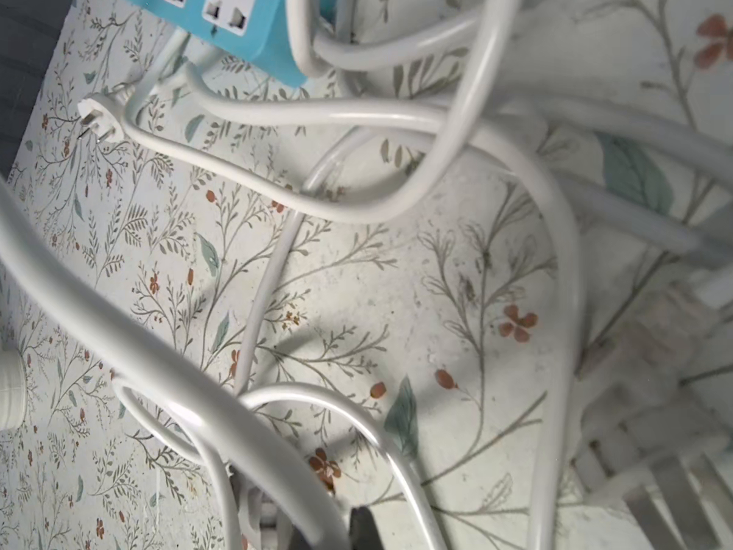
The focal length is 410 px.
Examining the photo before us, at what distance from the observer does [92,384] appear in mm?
343

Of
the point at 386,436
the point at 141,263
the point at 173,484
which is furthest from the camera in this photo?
the point at 141,263

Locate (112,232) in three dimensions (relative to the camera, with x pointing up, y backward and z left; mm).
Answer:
(32, -325, 209)

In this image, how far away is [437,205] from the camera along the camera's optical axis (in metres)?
0.160

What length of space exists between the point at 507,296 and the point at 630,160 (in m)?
0.050

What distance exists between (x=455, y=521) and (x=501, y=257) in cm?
9.2

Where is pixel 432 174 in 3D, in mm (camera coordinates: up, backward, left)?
(26, -115, -18)

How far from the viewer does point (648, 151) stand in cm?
12.3

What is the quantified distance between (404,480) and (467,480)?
24 mm

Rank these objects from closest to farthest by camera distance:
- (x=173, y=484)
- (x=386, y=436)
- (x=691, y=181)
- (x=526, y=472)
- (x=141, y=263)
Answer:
(x=691, y=181) → (x=526, y=472) → (x=386, y=436) → (x=173, y=484) → (x=141, y=263)

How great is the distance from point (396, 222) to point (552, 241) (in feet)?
0.208

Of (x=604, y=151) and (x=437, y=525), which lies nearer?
(x=604, y=151)

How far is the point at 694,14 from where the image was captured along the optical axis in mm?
119

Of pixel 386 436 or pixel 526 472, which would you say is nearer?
pixel 526 472

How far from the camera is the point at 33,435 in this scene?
1.432 feet

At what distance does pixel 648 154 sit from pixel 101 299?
0.461 feet

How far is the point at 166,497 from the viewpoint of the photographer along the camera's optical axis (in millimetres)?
267

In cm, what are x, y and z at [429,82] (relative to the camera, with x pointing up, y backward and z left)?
(6.9, -16.5, -2.4)

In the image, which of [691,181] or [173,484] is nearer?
[691,181]

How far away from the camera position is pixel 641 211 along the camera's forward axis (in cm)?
12.0

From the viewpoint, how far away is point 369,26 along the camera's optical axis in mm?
182

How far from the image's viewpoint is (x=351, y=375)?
0.180 m

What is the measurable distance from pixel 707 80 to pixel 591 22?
1.41 inches
